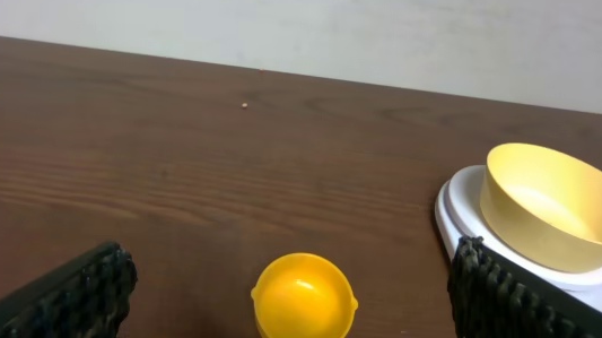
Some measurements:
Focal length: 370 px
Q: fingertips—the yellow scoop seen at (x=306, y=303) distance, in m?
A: 0.182 meters
